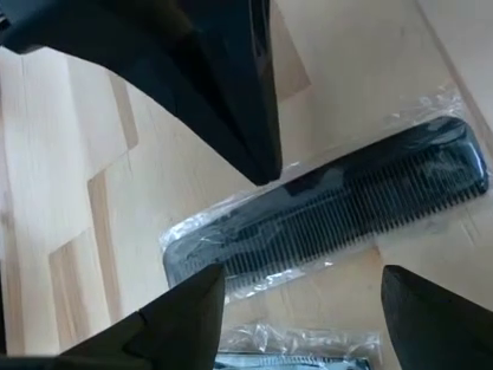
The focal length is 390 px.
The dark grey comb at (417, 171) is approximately 1 inch in width.
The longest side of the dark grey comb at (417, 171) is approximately 5 inches.
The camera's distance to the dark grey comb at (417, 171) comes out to 5 inches.
